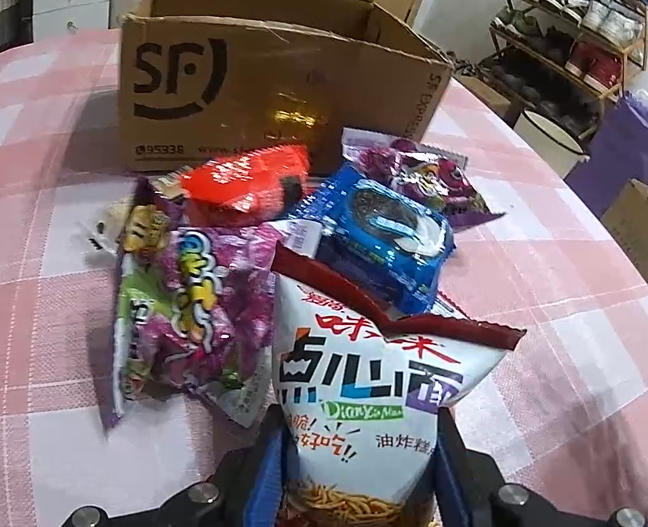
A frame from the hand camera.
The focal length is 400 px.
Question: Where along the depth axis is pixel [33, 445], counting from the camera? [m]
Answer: Roughly 0.15 m from the viewpoint.

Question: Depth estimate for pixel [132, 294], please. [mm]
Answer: The camera is 164 mm from pixel [132, 294].

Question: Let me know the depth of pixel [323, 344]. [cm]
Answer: Pixel [323, 344] sits about 12 cm away.

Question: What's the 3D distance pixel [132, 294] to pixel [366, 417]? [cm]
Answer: Approximately 12 cm.

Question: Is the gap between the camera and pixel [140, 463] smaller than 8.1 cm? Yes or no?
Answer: No.

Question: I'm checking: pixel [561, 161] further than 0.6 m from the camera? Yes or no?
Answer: Yes.

